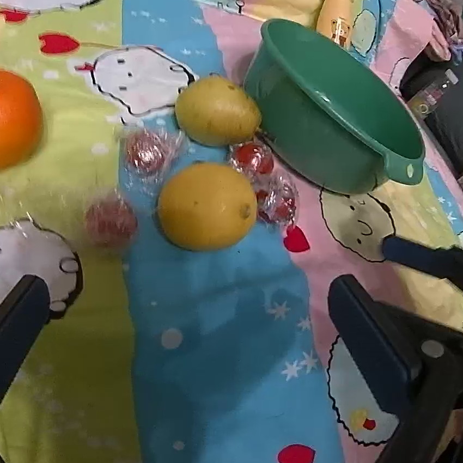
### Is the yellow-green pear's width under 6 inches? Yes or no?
Yes.

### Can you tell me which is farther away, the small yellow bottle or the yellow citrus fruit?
The small yellow bottle.

